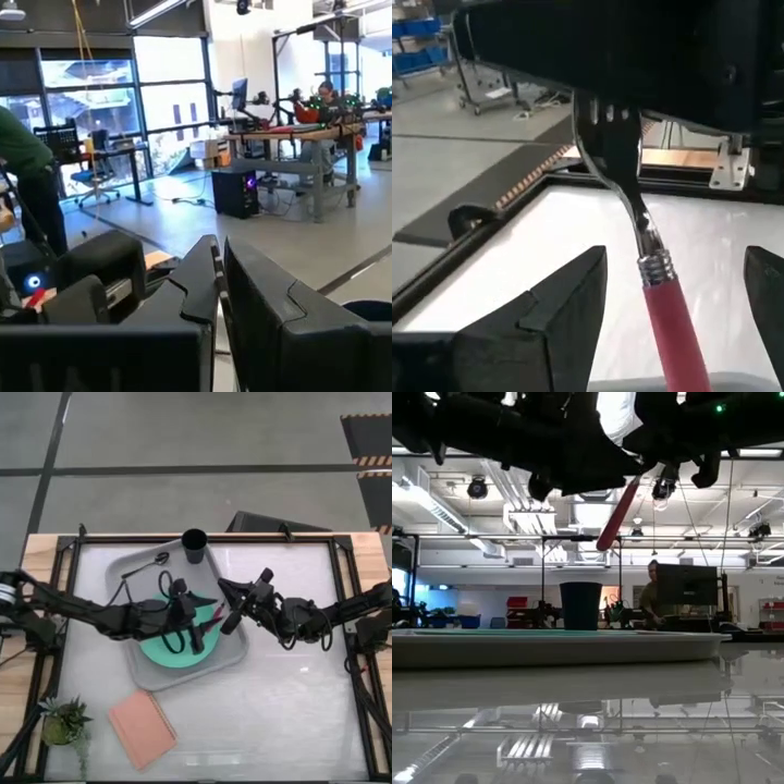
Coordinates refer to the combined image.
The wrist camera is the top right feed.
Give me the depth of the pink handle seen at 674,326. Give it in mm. 120
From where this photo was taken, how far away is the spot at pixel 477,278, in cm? 46.3
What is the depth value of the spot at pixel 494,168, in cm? 305.6
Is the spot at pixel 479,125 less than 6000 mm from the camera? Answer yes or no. Yes.
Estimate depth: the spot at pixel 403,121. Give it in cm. 468.5
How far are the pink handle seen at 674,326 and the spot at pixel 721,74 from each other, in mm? 86
